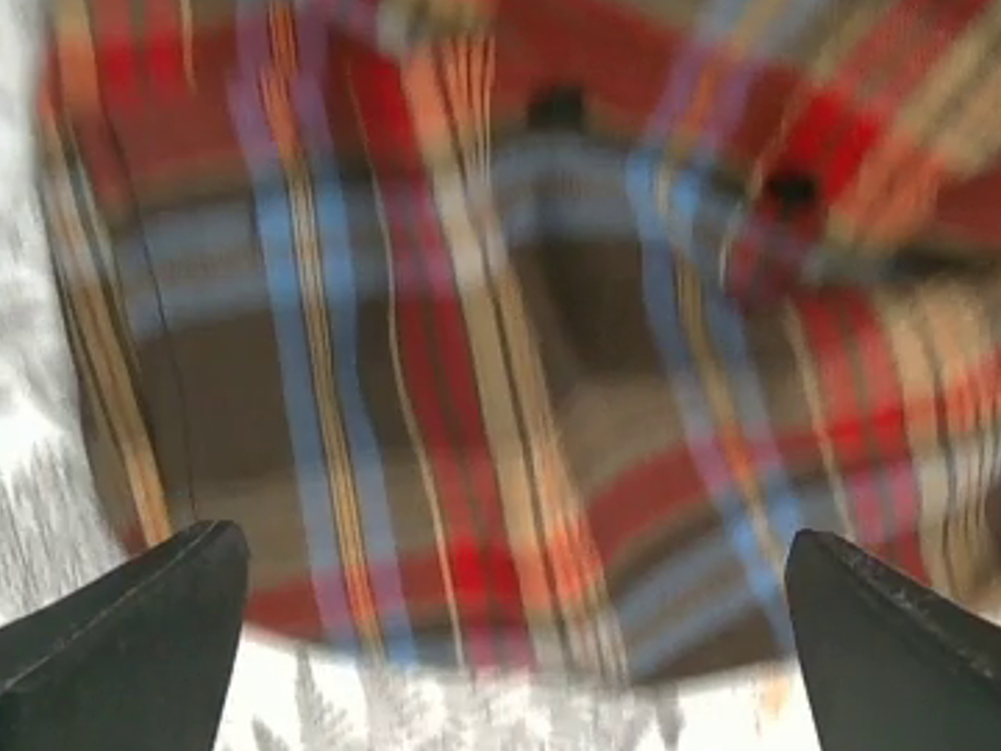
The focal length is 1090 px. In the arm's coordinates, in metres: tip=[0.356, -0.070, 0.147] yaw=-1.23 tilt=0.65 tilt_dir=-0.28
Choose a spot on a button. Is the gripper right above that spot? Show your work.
Button: at (554, 109)
Spot straight below the gripper: (318, 339)
Offset right in the image ≈ 0.056 m
Offset up in the image ≈ 0.048 m
Image right, in the arm's axes = (cos(yaw), sin(yaw)) = (cos(-1.23), sin(-1.23)) = (0.334, -0.942)
Image up, in the arm's axes = (-sin(yaw), cos(yaw)) = (0.942, 0.334)
Move = offset right * image right + offset up * image up = 0.056 * (0.334, -0.942) + 0.048 * (0.942, 0.334) = (0.064, -0.037) m
Target = tip + move = (0.356, -0.070) + (0.064, -0.037) = (0.420, -0.107) m
Length of the move = sqrt(0.064^2 + (-0.037)^2) = 0.074 m
Lined up (within 0.02 m)? 0.074 >= 0.02, so no
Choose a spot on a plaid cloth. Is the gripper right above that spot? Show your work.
Plaid cloth: at (604, 165)
Spot straight below the gripper: (318, 339)
Offset right in the image ≈ 0.069 m
Offset up in the image ≈ 0.035 m
Image right, in the arm's axes = (cos(yaw), sin(yaw)) = (cos(-1.23), sin(-1.23)) = (0.334, -0.942)
Image up, in the arm's axes = (-sin(yaw), cos(yaw)) = (0.942, 0.334)
Move = offset right * image right + offset up * image up = 0.069 * (0.334, -0.942) + 0.035 * (0.942, 0.334) = (0.056, -0.053) m
Target = tip + move = (0.356, -0.070) + (0.056, -0.053) = (0.412, -0.123) m
Length of the move = sqrt(0.056^2 + (-0.053)^2) = 0.077 m
Lined up (within 0.02 m)? 0.077 >= 0.02, so no
